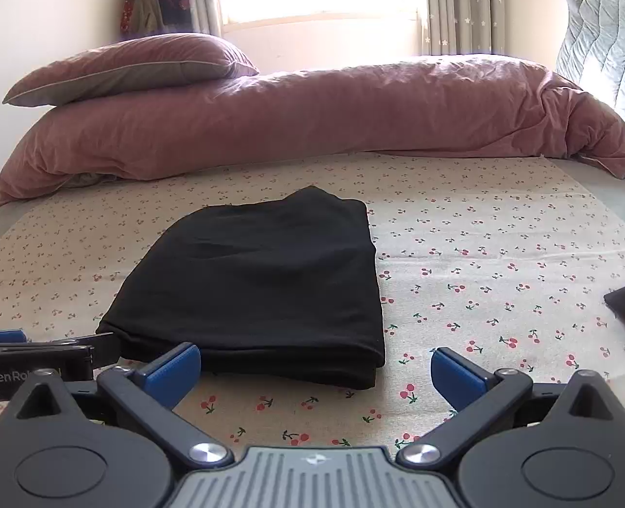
Query: Is the surface at (301, 402) further back in the scene than the surface at (457, 501)?
Result: yes
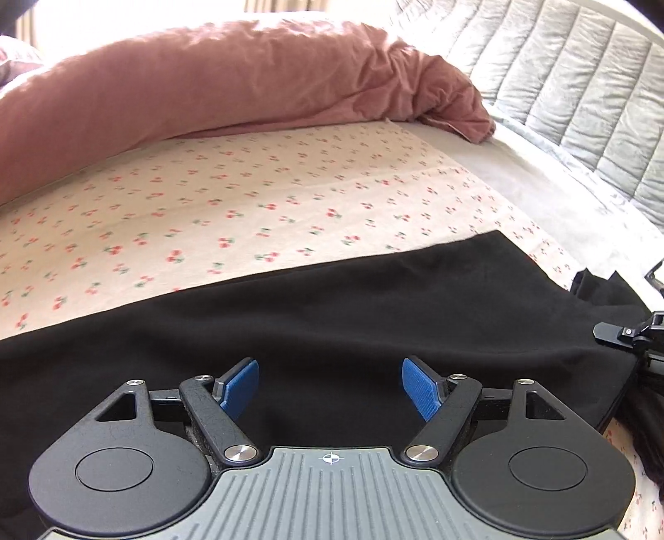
Query: Is the surface at (468, 146) further back in the scene than the surface at (102, 371)?
Result: yes
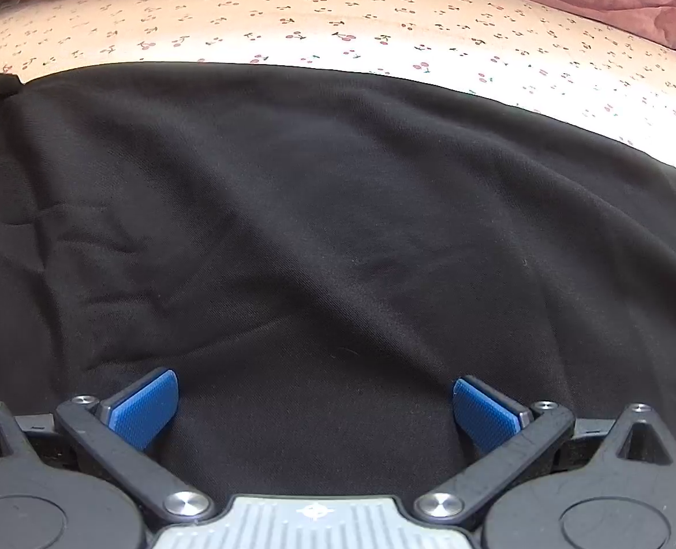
Query: Is the surface at (83, 83) further back in the scene than the surface at (231, 231)?
Result: yes
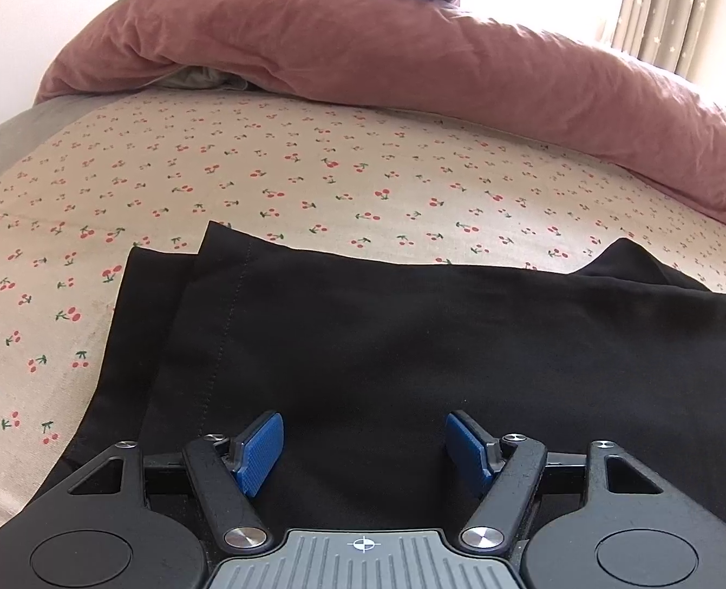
Query: Is the surface at (509, 32) further back in the scene than the surface at (339, 395)?
Result: yes
